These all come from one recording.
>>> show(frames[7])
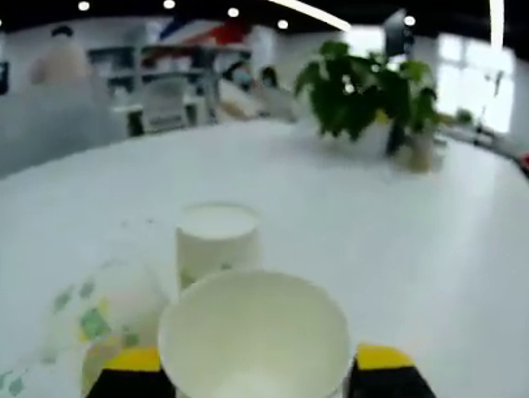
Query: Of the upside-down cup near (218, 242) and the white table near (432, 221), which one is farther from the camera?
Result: white table
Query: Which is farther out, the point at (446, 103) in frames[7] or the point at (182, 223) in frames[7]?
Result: point at (446, 103) in frames[7]
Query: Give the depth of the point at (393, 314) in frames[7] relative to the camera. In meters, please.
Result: 0.205
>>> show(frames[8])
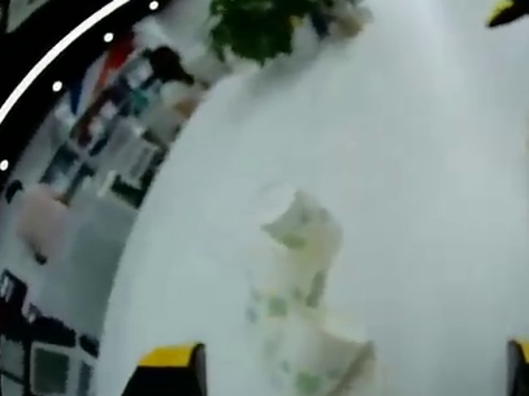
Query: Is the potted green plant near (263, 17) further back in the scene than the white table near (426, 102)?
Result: Yep.
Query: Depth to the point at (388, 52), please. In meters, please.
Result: 0.467
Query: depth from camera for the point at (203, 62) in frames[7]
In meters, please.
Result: 3.698
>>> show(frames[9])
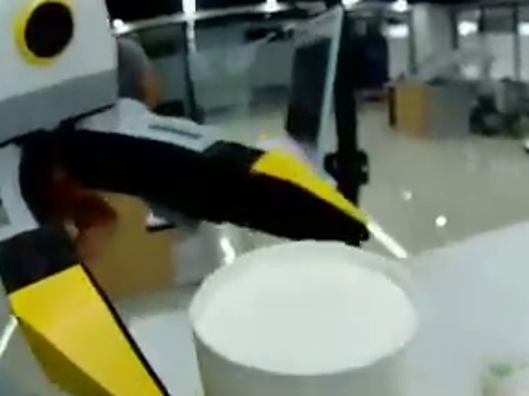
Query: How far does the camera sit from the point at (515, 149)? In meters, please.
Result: 4.275
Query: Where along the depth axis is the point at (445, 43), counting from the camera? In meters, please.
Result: 5.349
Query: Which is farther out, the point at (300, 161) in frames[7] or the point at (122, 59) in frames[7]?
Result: point at (122, 59) in frames[7]
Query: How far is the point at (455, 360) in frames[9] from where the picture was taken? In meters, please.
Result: 0.378
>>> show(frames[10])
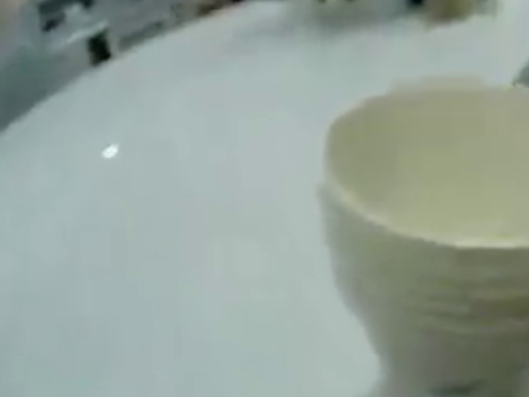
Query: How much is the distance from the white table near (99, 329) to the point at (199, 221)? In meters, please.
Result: 0.104
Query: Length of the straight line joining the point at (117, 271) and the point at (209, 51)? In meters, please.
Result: 0.562
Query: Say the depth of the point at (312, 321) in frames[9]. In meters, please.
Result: 0.078
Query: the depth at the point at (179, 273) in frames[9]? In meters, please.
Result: 2.033
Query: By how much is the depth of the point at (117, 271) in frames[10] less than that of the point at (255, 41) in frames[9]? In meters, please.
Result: 6.054
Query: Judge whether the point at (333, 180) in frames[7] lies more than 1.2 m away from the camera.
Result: Nope.
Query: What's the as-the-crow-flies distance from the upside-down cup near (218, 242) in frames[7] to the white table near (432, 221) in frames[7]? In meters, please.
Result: 0.366
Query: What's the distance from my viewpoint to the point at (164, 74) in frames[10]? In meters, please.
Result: 0.684
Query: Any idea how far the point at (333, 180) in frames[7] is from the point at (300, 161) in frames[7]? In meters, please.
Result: 0.134
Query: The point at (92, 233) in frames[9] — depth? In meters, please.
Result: 0.181
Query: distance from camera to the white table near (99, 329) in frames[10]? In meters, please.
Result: 0.238
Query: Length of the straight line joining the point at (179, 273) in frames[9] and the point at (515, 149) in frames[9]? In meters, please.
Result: 4.423
